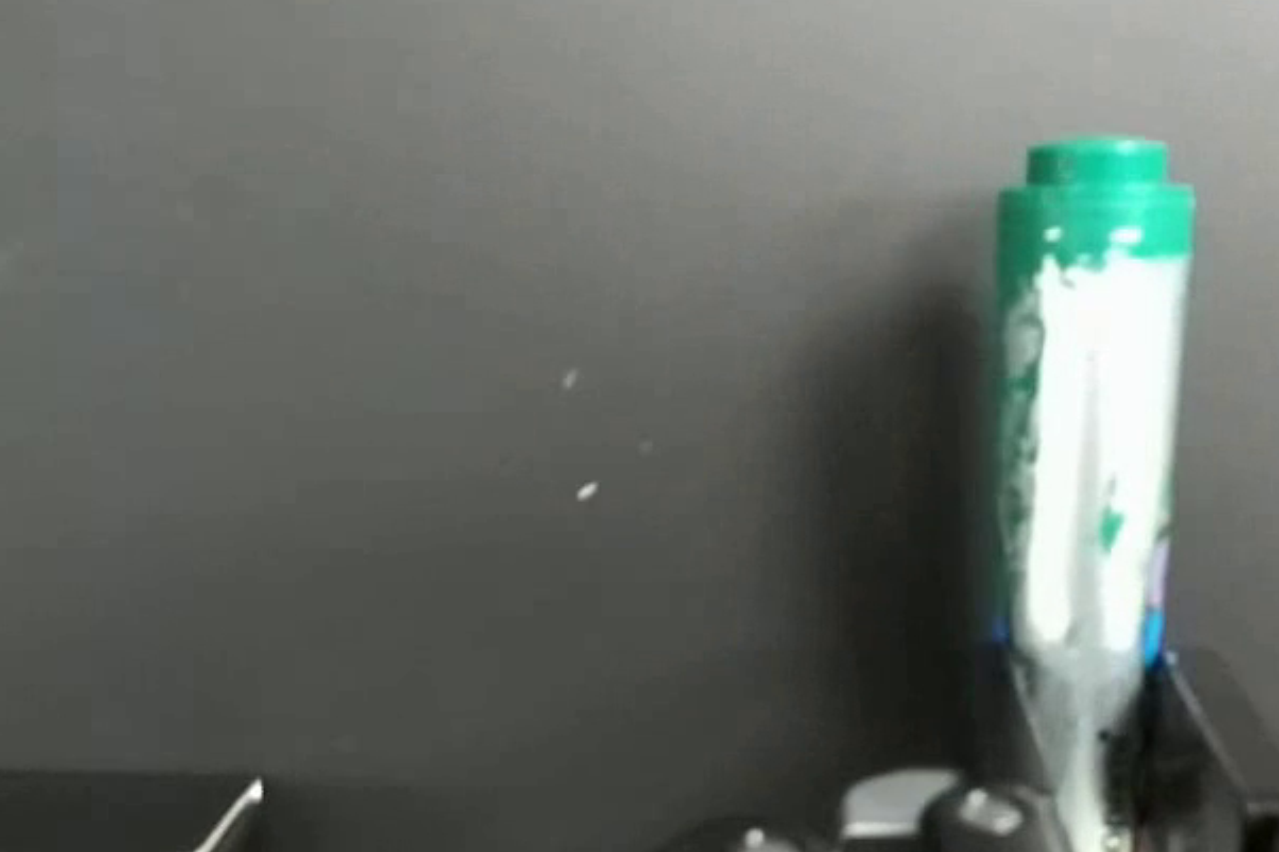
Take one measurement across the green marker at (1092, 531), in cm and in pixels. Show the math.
Actual size ≈ 1.8 cm
Edge pixels: (992, 525), (1170, 536)
Size in the image = √((1170 − 992)² + (536 − 525)²) = 178 px
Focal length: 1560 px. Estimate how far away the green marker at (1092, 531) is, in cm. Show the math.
Depth = focal length × actual size / size in the image = 1560 × 1.8 / 178 = 15.8 cm
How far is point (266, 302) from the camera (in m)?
0.174
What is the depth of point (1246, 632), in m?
0.198
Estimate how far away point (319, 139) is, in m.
0.171
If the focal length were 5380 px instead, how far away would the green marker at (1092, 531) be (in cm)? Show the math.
Depth = focal length × actual size / size in the image = 5380 × 1.8 / 178 = 54.4 cm
